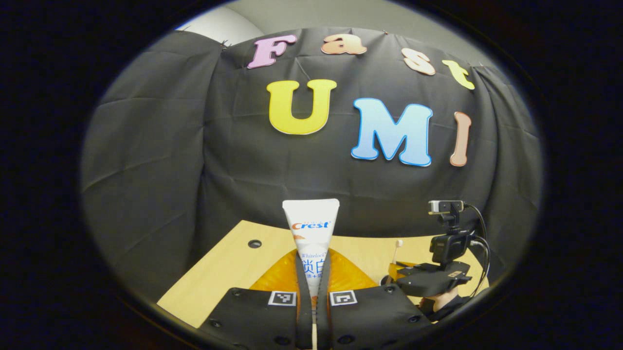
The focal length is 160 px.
Q: Farther one, point (x=272, y=226) or the toothpaste @ (x=312, y=228)?
A: point (x=272, y=226)
Q: Farther one, point (x=202, y=131) or point (x=283, y=229)?
A: point (x=202, y=131)
Q: Farther one, point (x=327, y=64) or point (x=227, y=102)?
A: point (x=227, y=102)
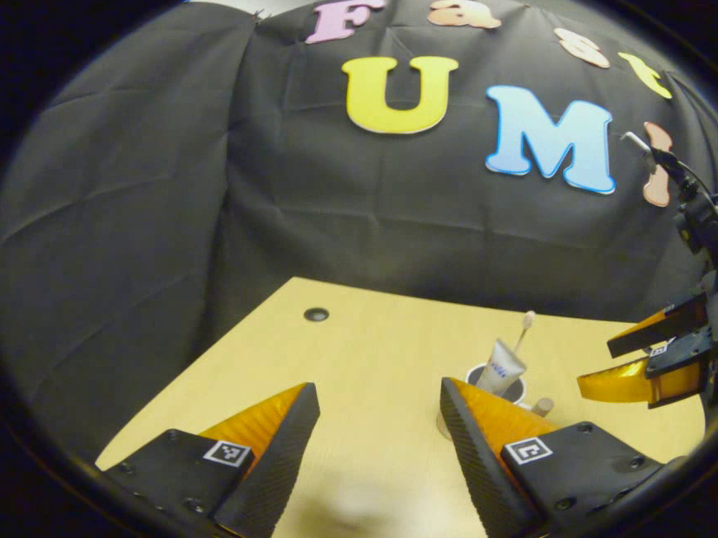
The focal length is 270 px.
Q: Farther one, point (x=445, y=382) or point (x=357, y=449)?
A: point (x=357, y=449)
Q: Farther one, point (x=340, y=429) or point (x=511, y=439)?
A: point (x=340, y=429)
Q: Farther one, point (x=559, y=268) or point (x=219, y=254)?
A: point (x=219, y=254)
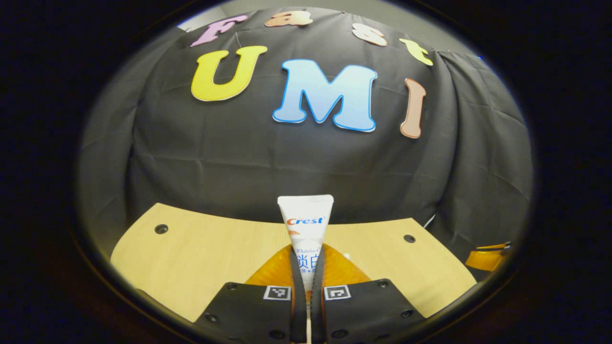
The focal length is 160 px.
Q: Farther one, the toothpaste @ (x=306, y=229) or point (x=309, y=69)?
A: point (x=309, y=69)
Q: Farther one, point (x=422, y=205) or point (x=216, y=253)?
A: point (x=422, y=205)
Q: Farther one, point (x=311, y=193) or point (x=315, y=92)?
A: point (x=311, y=193)
